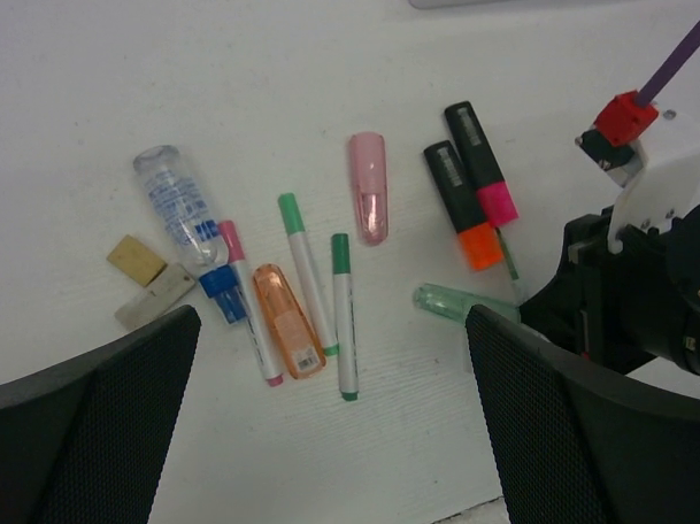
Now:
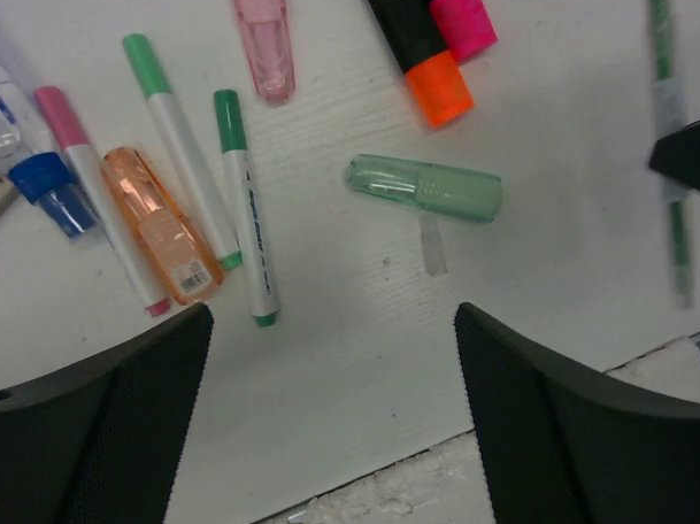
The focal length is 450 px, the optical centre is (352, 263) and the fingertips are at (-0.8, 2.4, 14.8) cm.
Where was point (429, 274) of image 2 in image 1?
[466, 372]
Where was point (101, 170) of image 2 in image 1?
[253, 278]
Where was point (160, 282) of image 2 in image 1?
[282, 361]
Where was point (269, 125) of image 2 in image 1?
[366, 258]
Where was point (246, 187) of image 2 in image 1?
[349, 299]
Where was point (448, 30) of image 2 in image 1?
[488, 209]
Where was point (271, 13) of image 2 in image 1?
[377, 188]
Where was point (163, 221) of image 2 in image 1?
[292, 317]
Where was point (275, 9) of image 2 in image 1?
[379, 186]
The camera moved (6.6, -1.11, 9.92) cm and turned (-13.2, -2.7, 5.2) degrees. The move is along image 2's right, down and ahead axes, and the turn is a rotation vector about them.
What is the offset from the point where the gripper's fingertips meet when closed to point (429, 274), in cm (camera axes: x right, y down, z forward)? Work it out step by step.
Match in image 1: (466, 372)
Lens distortion: small
With the camera's turn undone = (466, 372) rotated by (13.2, 2.7, -5.2) degrees = (490, 256)
Parallax in x = 490 - 429 = 61 px
Pixels from centre = 490 - 352 = 138 px
Depth = (focal length * move right - pixels from centre * move ahead) / parallax = (450 * 6.6 - 138 * 9.92) / 61 = (2970 - 1368.96) / 61 = 1601.04 / 61 = 26.2 cm
Right of the camera = (x - centre x) * depth / focal length = (429 - 352) * 26.2 / 450 = 4.5 cm
Down from the camera = (y - centre y) * depth / focal length = (274 - 263) * 26.2 / 450 = 0.6 cm
From the fingertips = (right, down, depth) - fingertips = (4.5, 0.6, 26.2) - (-0.8, 2.4, 14.8) = (5.3, -1.8, 11.4) cm
Would the fingertips close on that exact spot? no
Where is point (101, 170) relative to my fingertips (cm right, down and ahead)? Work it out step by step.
Match in image 1: (253, 278)
Lens distortion: small
With the camera's turn undone = (253, 278) rotated by (13.2, 2.7, -5.2) degrees = (271, 182)
Parallax in x = 271 - 101 = 170 px
Pixels from centre = 271 - 352 = -81 px
Depth = (focal length * move right - pixels from centre * move ahead) / parallax = (450 * 6.6 - (-81) * 9.92) / 170 = (2970 - (-803.52)) / 170 = 3773.52 / 170 = 22.2 cm
Right of the camera = (x - centre x) * depth / focal length = (101 - 352) * 22.2 / 450 = -12.4 cm
Down from the camera = (y - centre y) * depth / focal length = (170 - 263) * 22.2 / 450 = -4.6 cm
From the fingertips = (right, down, depth) - fingertips = (-12.4, -4.6, 22.2) - (-0.8, 2.4, 14.8) = (-11.6, -7.0, 7.4) cm
Would the fingertips close on that exact spot? no
